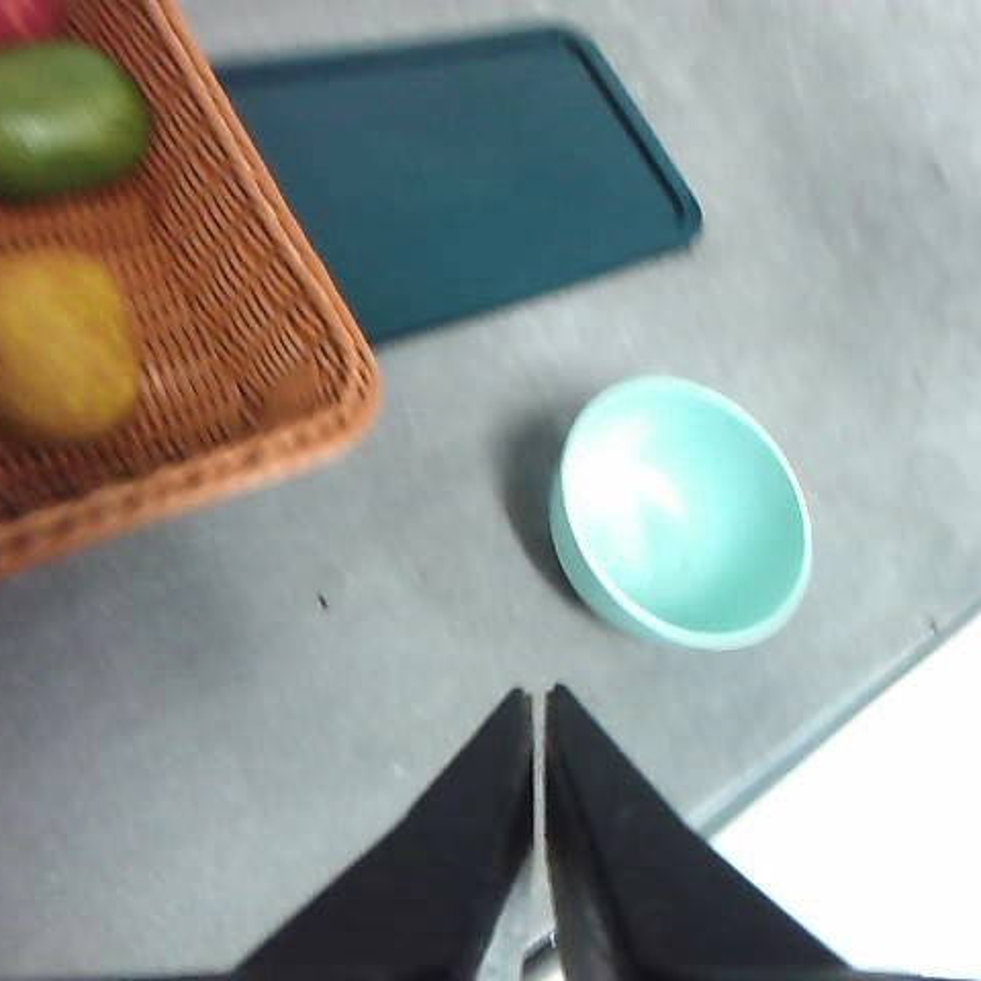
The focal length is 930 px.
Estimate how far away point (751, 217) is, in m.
0.566
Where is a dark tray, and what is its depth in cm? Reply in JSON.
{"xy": [454, 172], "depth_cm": 47.9}
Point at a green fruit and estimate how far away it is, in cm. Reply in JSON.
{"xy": [33, 121], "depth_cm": 33.6}
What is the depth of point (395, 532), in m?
0.390
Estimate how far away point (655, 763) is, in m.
0.399
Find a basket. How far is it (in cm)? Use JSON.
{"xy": [119, 391], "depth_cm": 31.6}
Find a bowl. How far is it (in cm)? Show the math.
Pixel: (683, 514)
Opposite edges: (554, 469), (812, 560)
Size in pixels = √((812 − 554)² + (560 − 469)²) = 274 px
Actual size ≈ 12.3 cm
Depth = focal length × actual size / size in pixels = 930 × 12.3 / 274 = 41.7 cm
